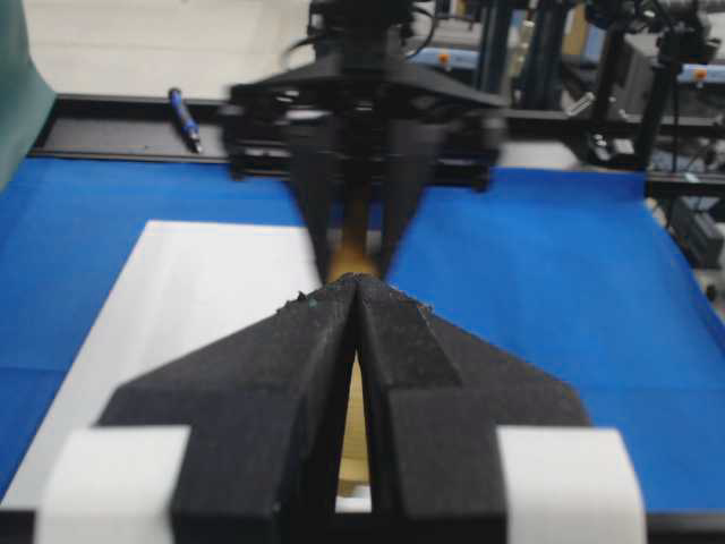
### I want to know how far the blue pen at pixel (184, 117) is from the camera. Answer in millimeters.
893mm

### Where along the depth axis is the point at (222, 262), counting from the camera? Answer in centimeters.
64.5cm

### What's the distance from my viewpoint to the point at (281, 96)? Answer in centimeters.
34.9cm

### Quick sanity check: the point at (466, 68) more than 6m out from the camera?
no

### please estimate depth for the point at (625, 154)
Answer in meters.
0.878m

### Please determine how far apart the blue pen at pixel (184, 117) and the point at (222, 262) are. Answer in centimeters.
32.0cm

